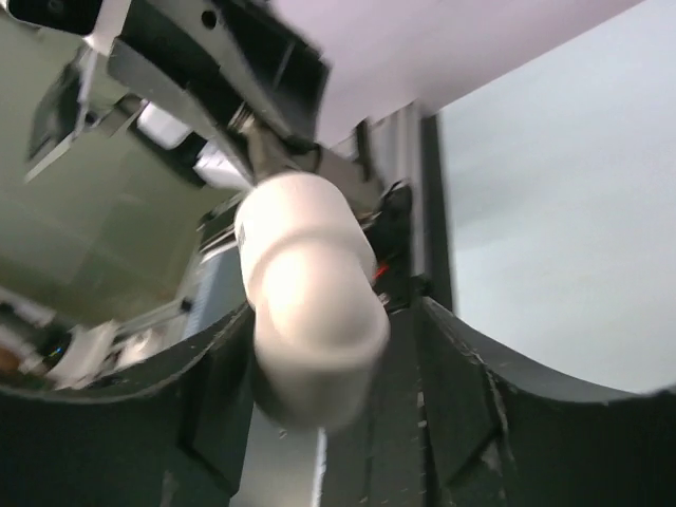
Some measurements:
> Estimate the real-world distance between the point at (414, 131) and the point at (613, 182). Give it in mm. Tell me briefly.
The distance separating the point at (414, 131) and the point at (613, 182) is roughly 325 mm.
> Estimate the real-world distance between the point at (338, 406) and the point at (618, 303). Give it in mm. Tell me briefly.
The distance separating the point at (338, 406) and the point at (618, 303) is roughly 336 mm.
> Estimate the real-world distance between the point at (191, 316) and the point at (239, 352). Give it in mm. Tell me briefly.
The distance separating the point at (191, 316) and the point at (239, 352) is roughly 734 mm.
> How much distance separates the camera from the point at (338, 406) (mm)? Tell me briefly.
From the viewpoint of this photo, the point at (338, 406) is 105 mm away.
